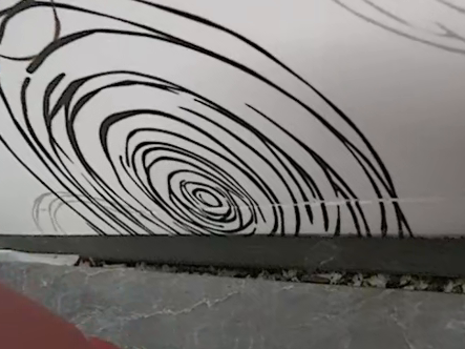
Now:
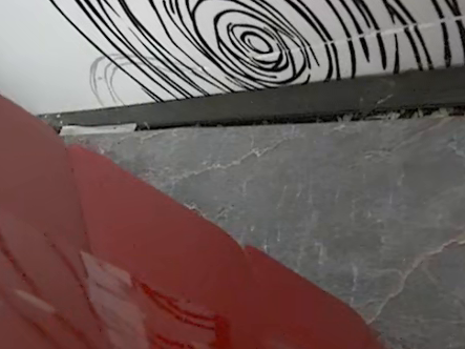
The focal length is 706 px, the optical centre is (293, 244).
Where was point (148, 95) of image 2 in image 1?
[92, 228]
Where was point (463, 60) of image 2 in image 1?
[397, 232]
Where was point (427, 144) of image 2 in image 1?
[370, 313]
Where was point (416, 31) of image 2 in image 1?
[356, 205]
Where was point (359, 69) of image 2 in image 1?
[302, 229]
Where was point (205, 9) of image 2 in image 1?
[160, 167]
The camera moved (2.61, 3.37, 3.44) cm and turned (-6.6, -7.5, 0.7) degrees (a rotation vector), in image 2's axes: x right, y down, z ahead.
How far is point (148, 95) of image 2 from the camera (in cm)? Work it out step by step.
Match in image 1: (92, 228)
Lens distortion: small, but non-square pixels can throw off triangulation
Depth by eye: about 58.0 cm
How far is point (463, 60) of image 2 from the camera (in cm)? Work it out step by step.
Match in image 1: (397, 232)
Lens distortion: small, but non-square pixels can throw off triangulation
Depth by eye: about 36.1 cm
